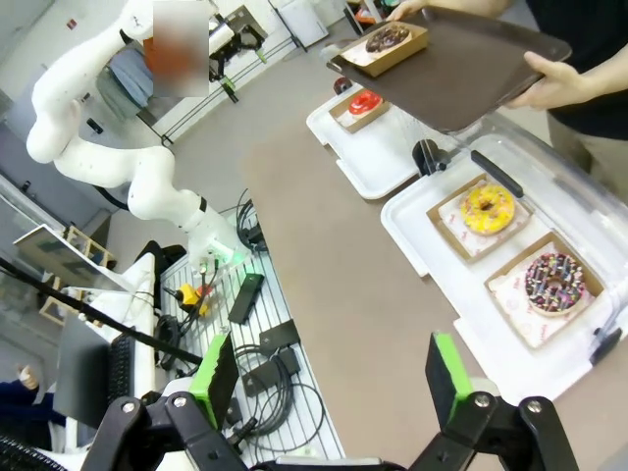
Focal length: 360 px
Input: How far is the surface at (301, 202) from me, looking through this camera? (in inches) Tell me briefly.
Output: The z-distance from the camera to the surface at (301, 202) is 34 in.
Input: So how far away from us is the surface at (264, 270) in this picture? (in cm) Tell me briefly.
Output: The surface at (264, 270) appears at a camera distance of 101 cm.
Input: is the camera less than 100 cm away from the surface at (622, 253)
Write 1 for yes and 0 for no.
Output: 1
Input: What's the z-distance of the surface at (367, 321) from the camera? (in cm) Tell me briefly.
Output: The surface at (367, 321) has a depth from the camera of 59 cm.
